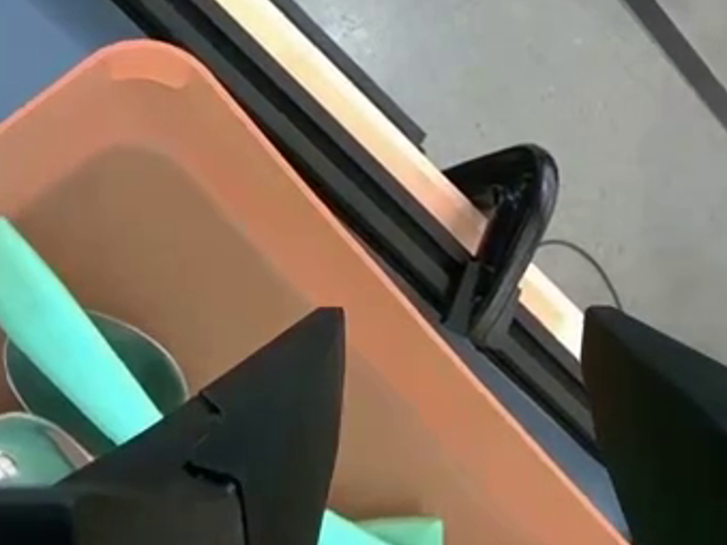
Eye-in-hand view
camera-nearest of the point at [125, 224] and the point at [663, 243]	The point at [125, 224]
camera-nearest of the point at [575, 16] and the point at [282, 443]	The point at [282, 443]
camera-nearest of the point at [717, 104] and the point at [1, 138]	The point at [1, 138]
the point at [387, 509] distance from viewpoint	259 mm
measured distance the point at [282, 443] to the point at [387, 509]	202 mm
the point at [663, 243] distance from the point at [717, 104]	380 mm
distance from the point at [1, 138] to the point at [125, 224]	67 mm
